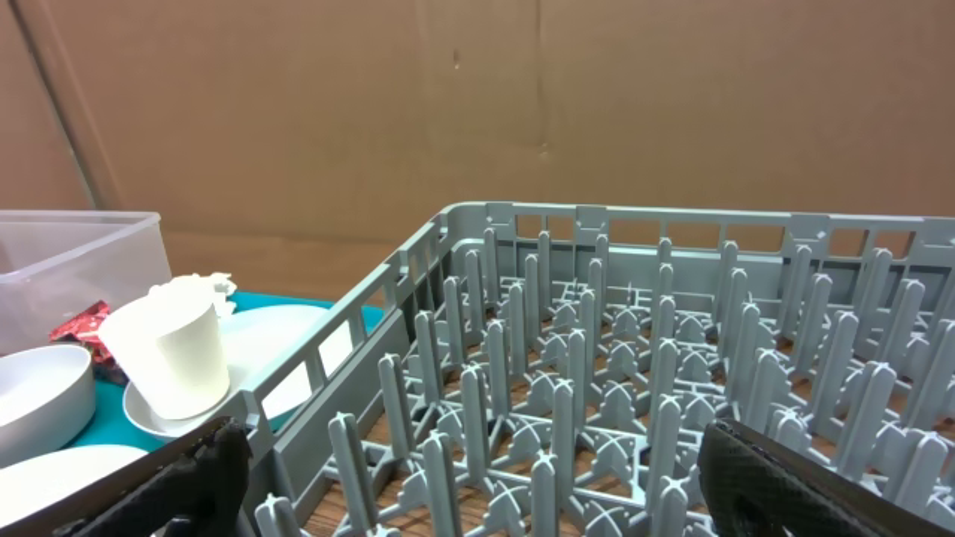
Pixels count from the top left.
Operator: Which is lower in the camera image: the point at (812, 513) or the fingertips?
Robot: In the camera image, the point at (812, 513) appears lower than the fingertips.
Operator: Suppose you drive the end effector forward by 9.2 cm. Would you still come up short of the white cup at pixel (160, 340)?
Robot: yes
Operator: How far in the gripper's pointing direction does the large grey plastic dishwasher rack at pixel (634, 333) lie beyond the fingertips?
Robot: Around 292 mm to go.
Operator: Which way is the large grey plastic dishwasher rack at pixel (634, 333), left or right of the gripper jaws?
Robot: From what I can see, right.
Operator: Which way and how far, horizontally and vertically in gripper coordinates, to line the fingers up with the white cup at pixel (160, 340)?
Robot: To line the gripper up with the white cup at pixel (160, 340) in its own frame, it should move 221 mm to the left and 116 mm down.
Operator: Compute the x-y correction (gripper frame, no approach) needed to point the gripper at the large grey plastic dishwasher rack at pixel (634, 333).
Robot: It's 140 mm to the right and 160 mm down in the gripper's frame.
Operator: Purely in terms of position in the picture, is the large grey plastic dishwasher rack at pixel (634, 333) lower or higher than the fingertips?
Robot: The large grey plastic dishwasher rack at pixel (634, 333) is higher in the picture.
